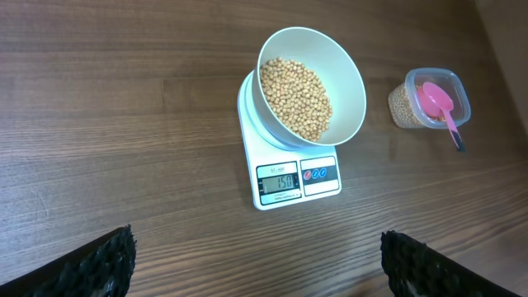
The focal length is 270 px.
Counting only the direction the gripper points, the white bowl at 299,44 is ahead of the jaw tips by 33.9 cm.
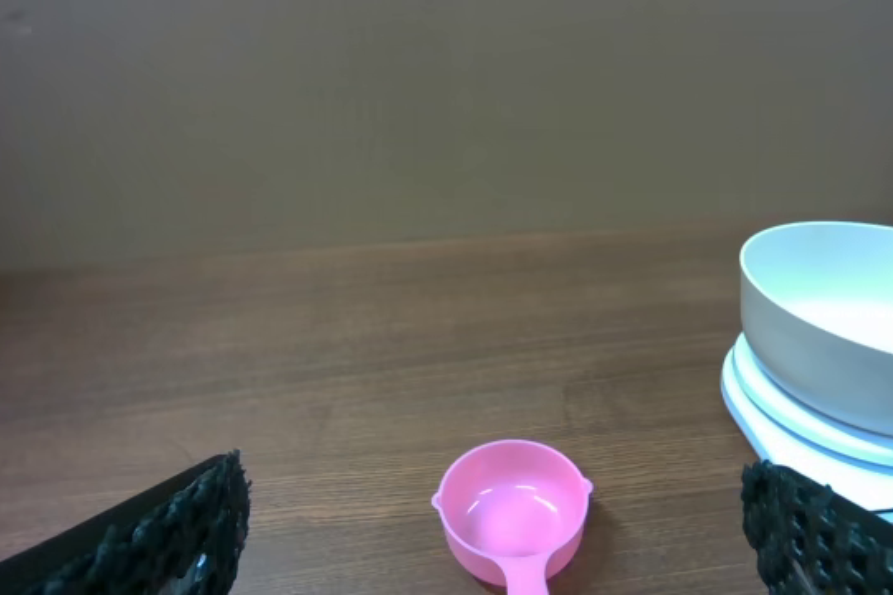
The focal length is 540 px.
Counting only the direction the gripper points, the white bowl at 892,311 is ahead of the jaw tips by 24.6 cm.
